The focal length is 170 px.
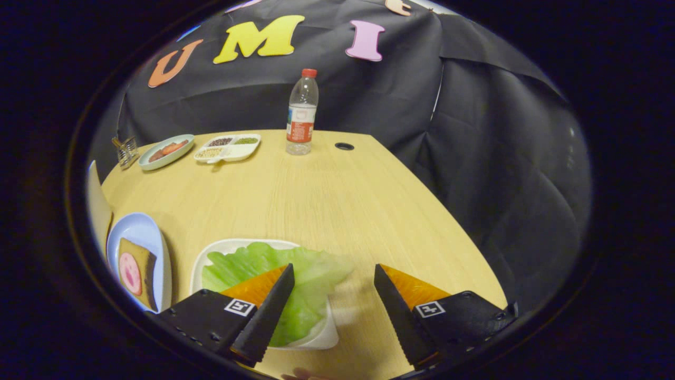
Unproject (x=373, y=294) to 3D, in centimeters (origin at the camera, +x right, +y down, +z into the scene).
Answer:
(3.3, 12.3, 14.7)

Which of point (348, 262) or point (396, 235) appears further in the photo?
point (396, 235)

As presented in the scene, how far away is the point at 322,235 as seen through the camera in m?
0.211

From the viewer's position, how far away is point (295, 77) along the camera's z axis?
1.631 ft

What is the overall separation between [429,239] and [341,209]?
148 millimetres

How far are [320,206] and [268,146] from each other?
27.1cm

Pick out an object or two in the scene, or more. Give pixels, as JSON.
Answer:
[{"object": "white tray", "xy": [198, 271]}, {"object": "light blue plate", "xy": [138, 231]}, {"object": "water bottle", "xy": [302, 113]}, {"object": "pale green lettuce leaf", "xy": [295, 279]}, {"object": "pale green plate", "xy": [166, 151]}, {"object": "small metal rack", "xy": [125, 150]}]

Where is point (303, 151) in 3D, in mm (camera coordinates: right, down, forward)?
(-92, -113, 383)

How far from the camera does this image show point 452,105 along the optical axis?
551 mm

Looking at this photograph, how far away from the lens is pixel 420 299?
7.7 cm

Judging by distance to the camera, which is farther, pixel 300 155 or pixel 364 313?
pixel 300 155

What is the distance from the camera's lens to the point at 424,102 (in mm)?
633

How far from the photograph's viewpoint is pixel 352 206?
0.871ft

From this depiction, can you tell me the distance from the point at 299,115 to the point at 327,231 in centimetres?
27.8

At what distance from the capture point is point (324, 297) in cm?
13.2

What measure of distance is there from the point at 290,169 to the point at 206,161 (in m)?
0.205

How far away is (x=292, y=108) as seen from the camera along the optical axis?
0.312 meters
